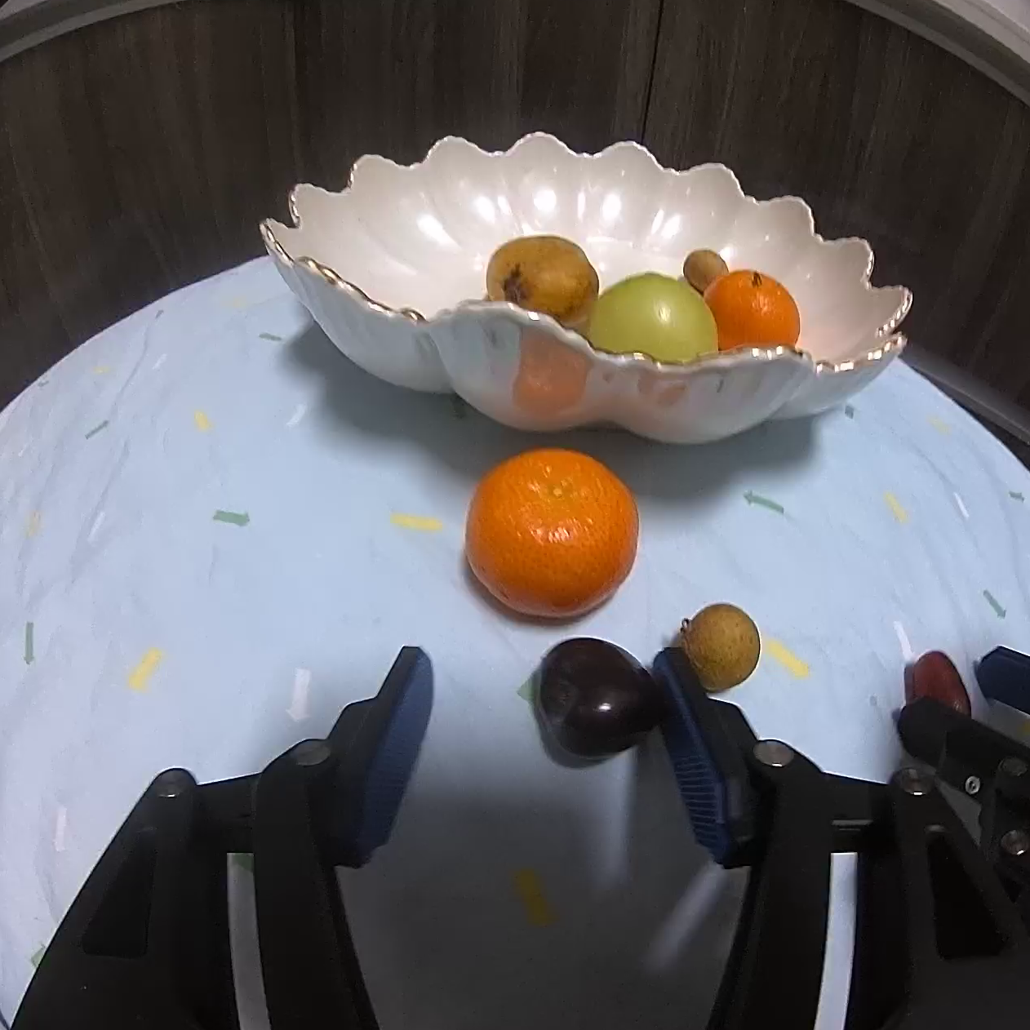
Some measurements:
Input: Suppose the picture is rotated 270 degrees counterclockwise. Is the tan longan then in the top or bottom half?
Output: bottom
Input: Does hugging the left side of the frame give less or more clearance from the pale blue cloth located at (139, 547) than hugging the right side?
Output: less
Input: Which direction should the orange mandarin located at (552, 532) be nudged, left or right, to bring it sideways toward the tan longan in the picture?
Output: right
